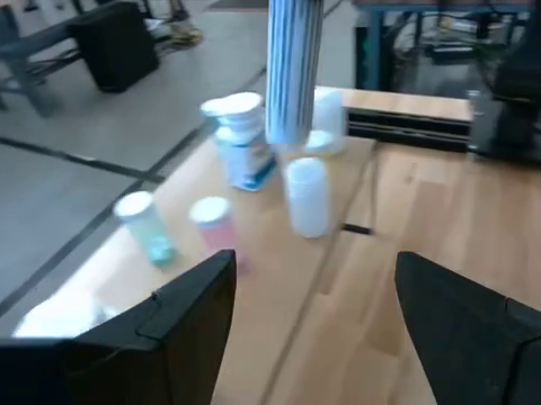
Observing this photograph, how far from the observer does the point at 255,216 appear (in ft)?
1.09

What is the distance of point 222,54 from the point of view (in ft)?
11.28

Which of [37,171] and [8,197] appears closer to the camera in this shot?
[8,197]

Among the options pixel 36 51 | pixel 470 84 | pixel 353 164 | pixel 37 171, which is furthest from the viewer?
pixel 36 51

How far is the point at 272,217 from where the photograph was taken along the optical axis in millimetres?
329

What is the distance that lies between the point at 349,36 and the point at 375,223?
3228mm

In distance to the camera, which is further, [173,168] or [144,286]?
[173,168]

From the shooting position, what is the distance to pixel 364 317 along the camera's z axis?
0.40 m

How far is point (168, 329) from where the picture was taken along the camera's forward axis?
6.2cm

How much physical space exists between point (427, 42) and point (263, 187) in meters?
2.44

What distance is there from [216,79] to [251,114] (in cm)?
290.1

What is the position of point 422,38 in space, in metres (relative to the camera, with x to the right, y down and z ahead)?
(1.004, -1.085, 2.360)

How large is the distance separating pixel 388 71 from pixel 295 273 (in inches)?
74.63

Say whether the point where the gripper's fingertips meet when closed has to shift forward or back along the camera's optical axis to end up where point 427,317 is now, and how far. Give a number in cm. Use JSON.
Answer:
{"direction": "back", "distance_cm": 2.4}

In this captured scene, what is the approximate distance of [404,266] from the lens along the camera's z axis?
98 millimetres

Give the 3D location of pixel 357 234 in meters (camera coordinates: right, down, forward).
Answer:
(0.120, 0.044, 0.493)

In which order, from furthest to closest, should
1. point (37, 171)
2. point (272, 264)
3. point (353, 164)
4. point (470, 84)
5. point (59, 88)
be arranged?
point (59, 88)
point (37, 171)
point (470, 84)
point (353, 164)
point (272, 264)

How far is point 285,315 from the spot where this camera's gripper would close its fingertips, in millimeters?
156

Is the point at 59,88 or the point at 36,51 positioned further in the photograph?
the point at 59,88

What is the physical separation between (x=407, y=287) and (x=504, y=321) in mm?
33

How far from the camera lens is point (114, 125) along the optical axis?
2.69 m

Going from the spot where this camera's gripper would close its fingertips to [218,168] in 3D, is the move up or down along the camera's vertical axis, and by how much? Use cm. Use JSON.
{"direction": "up", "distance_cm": 5.7}

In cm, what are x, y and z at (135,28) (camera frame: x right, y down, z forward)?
(-113.3, -147.0, 313.7)

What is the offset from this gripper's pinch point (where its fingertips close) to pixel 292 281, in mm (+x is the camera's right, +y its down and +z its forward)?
(1, 40, 165)

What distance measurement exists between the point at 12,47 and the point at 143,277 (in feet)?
11.36

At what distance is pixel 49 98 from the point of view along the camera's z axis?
3230 mm

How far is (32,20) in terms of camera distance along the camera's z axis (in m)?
3.23
